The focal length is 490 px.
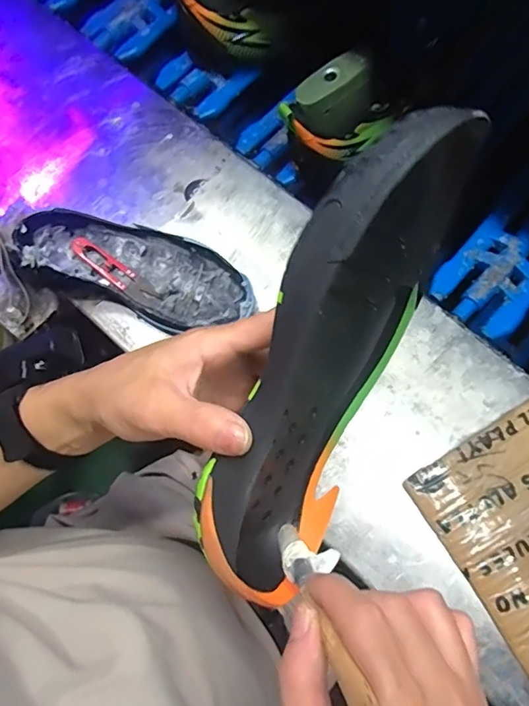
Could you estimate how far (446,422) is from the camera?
44.2 cm

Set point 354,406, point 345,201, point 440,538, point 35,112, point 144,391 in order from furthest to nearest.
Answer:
point 35,112
point 440,538
point 354,406
point 144,391
point 345,201

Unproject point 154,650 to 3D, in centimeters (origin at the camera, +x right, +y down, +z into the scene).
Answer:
(-6.9, 18.6, 30.6)

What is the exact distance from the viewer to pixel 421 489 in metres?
0.421

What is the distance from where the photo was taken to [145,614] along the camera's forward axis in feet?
1.048

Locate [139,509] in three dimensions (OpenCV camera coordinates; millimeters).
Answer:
(-136, 170, 530)

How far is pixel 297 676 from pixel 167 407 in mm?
140

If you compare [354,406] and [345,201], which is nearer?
[345,201]

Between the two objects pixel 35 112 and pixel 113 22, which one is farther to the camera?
pixel 113 22

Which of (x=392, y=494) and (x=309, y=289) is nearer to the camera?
(x=309, y=289)

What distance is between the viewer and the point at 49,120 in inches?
22.37

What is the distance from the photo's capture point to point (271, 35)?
0.581 metres

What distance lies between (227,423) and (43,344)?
0.576ft

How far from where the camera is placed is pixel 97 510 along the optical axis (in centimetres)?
54.6

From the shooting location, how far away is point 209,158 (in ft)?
1.769

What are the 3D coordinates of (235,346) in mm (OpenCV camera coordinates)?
(-18, -4, 292)

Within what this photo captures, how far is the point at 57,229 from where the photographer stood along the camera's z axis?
0.494 m

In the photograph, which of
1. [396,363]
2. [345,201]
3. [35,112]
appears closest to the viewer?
[345,201]

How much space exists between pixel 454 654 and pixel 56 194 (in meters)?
0.541

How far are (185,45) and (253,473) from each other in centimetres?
60.7

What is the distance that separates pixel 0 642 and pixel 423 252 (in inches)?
12.41

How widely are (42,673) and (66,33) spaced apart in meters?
0.685

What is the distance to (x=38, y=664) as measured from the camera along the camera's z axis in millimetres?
269
